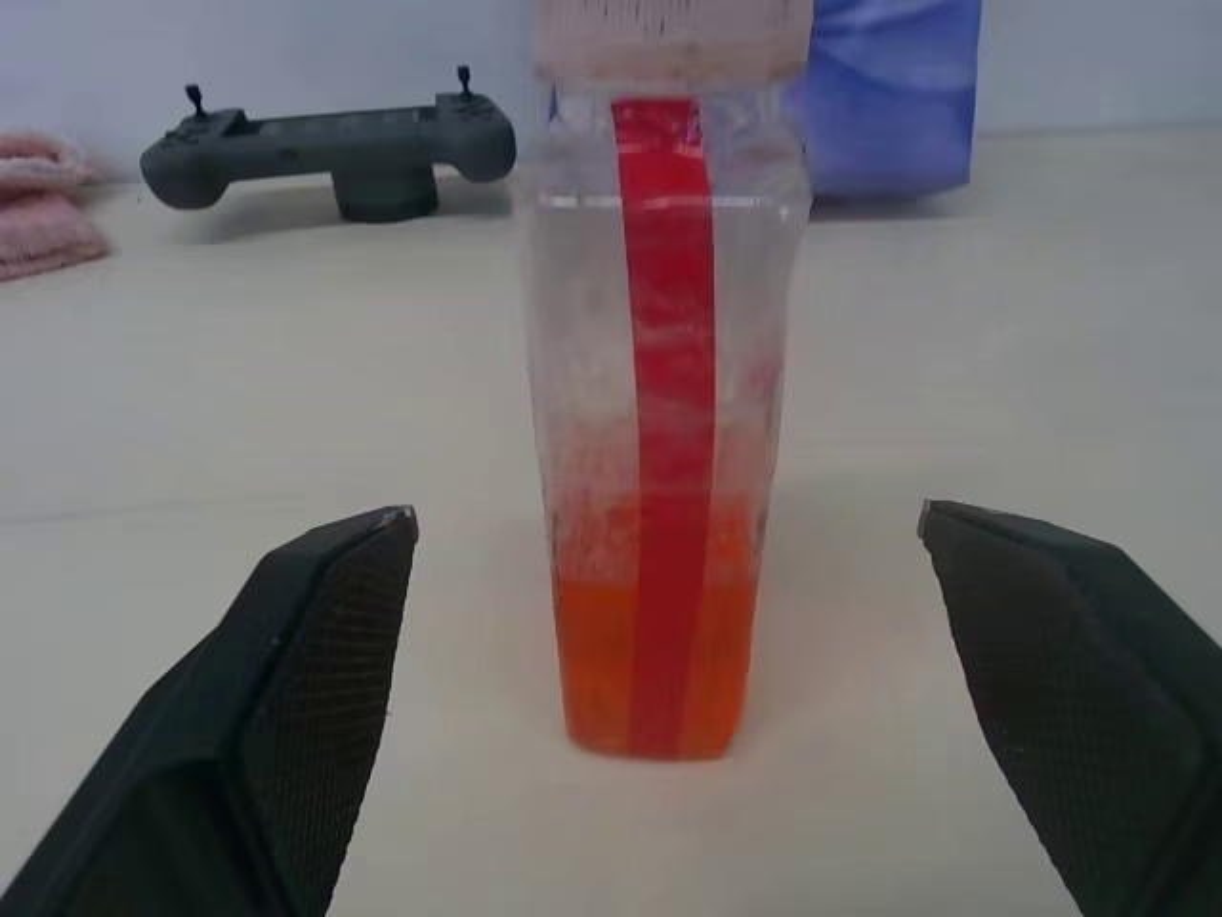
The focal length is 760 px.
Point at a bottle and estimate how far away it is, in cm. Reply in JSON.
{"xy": [657, 384], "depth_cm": 12.1}
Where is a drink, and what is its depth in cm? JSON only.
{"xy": [650, 669], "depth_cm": 15.5}
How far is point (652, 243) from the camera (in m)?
0.110
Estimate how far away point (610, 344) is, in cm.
11.9
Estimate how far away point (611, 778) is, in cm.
17.0
